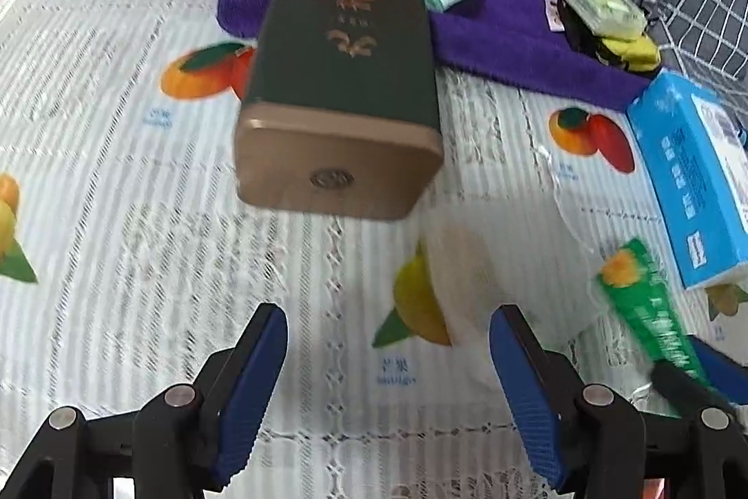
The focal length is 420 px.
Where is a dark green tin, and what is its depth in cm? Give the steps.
Location: (341, 85)
Endpoints: (249, 78), (437, 98)
Size in pixels = √((437 - 249)² + (98 - 78)²) = 189 px
Actual size ≈ 7.4 cm
Depth = focal length × actual size / size in pixels = 420 × 7.4 / 189 = 16.4 cm
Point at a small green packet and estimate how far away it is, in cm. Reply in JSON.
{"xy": [599, 2], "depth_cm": 27.3}
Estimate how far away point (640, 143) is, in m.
0.291
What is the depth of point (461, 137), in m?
0.244
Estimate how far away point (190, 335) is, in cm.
15.4
